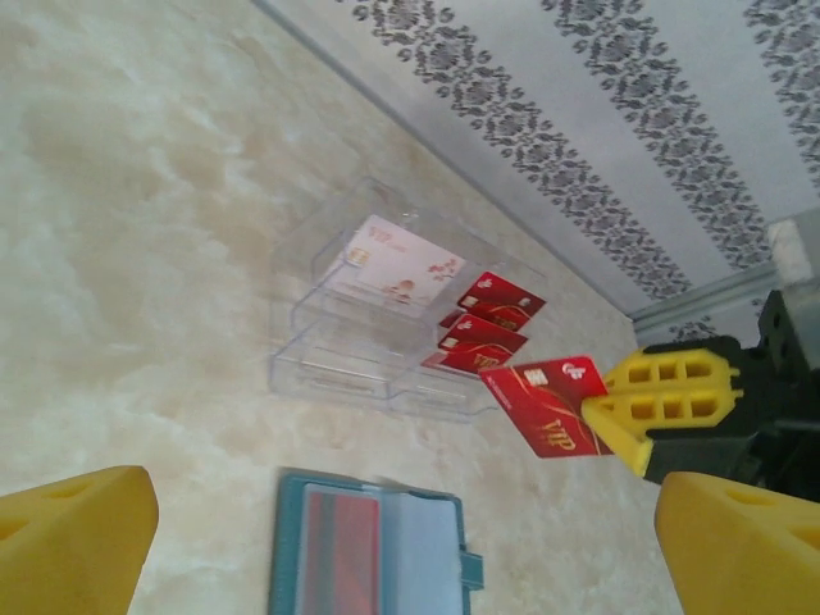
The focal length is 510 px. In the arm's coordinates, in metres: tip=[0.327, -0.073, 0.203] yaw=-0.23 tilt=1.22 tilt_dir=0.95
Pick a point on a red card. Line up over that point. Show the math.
Red card: pixel (493, 297)
Where the gripper would land: (67, 573)
Offset right in the picture ≈ 0.198 m
Offset up in the picture ≈ 0.196 m
Picture right, in the arm's axes = (cos(yaw), sin(yaw)) = (cos(-0.23), sin(-0.23)) = (0.974, -0.228)
Picture up, in the arm's axes = (-sin(yaw), cos(yaw)) = (0.228, 0.974)
Move = offset right * picture right + offset up * picture up = 0.198 * (0.974, -0.228) + 0.196 * (0.228, 0.974) = (0.238, 0.146) m
New position = tip + move = (0.327, -0.073) + (0.238, 0.146) = (0.565, 0.073) m
Distance to move = sqrt(0.238^2 + 0.146^2) = 0.279 m
Lined up to begin with (within 0.02 m)? 0.279 >= 0.02, so no
